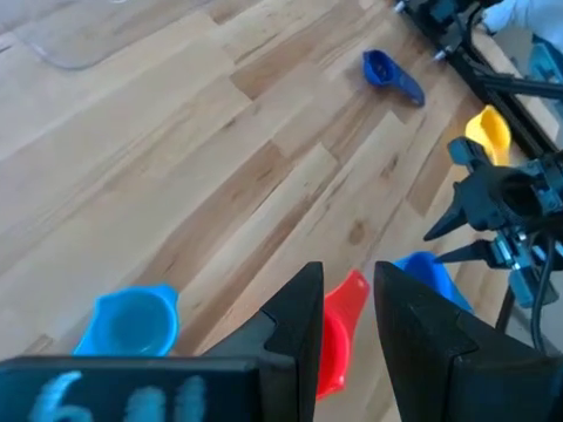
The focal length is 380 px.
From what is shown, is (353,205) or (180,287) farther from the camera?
(353,205)

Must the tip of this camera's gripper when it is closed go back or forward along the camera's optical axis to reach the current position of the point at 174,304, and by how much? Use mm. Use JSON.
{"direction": "forward", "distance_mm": 209}

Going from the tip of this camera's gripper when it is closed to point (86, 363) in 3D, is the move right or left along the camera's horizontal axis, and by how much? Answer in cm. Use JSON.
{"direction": "left", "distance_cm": 3.9}

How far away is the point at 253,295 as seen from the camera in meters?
0.381

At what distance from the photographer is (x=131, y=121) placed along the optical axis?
0.380 m

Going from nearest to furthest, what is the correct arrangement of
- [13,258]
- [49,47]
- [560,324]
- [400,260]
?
[13,258]
[49,47]
[400,260]
[560,324]

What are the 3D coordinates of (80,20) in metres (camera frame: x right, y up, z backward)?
(-0.194, 0.185, -0.387)

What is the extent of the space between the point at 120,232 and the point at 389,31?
20.12 inches

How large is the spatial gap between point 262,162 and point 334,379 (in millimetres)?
235

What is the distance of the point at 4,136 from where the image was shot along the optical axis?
0.333 metres

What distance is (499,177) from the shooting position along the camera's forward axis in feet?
1.011

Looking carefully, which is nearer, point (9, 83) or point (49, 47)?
point (9, 83)

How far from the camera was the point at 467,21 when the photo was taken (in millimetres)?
613

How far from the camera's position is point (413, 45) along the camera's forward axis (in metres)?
0.619

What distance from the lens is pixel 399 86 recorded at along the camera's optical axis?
21.43 inches

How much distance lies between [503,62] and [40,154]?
2.570 feet

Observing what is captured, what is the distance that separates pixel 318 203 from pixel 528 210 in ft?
0.719

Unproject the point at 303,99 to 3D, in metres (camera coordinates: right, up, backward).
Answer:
(0.028, 0.141, -0.480)

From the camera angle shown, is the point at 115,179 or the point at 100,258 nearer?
the point at 100,258

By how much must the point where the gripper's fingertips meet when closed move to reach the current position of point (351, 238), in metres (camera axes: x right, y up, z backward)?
(0.063, -0.013, -0.343)

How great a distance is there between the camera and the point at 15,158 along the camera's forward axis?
331 millimetres

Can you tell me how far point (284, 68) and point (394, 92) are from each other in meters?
0.186

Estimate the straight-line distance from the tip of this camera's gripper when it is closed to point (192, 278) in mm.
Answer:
277

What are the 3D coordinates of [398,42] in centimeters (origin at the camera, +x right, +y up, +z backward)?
(19.0, 27.4, -60.3)

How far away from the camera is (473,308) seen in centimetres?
50.5

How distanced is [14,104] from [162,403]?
0.387 m

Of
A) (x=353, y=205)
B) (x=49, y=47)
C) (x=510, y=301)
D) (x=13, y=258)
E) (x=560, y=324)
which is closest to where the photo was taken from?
(x=13, y=258)
